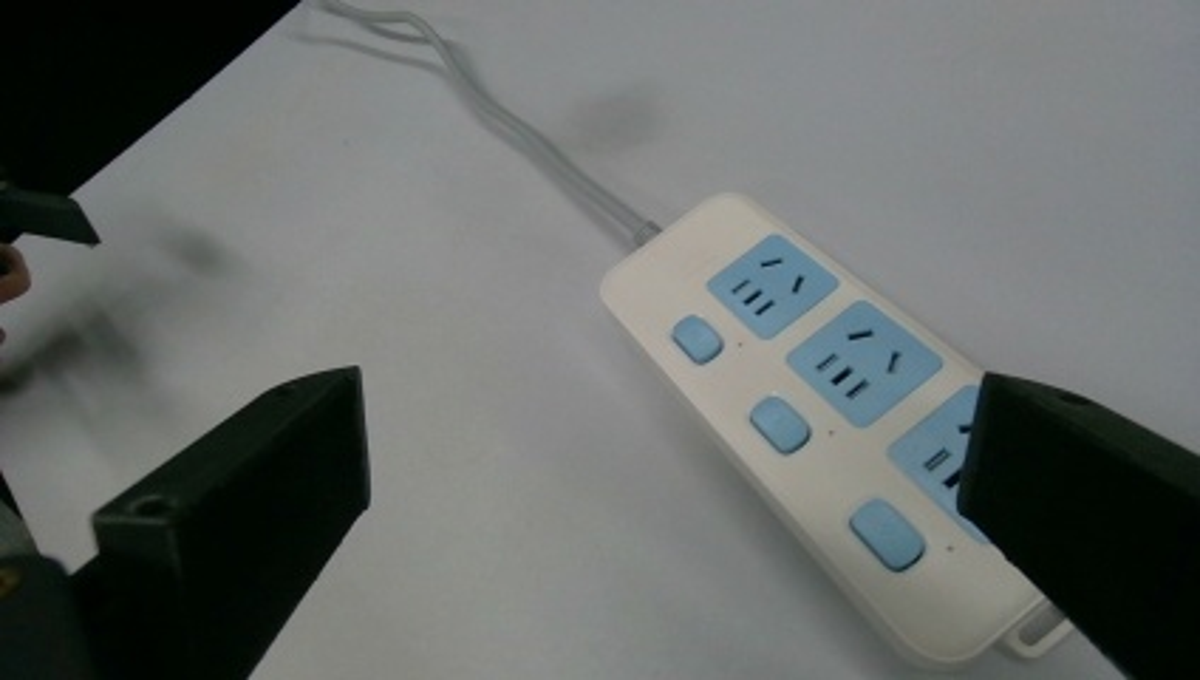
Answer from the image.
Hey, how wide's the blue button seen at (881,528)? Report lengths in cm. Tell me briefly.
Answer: I'd estimate 1.2 cm.
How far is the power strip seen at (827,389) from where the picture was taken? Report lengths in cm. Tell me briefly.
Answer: I'd say 18.7 cm.
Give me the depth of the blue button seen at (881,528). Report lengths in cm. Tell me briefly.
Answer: I'd estimate 16.3 cm.
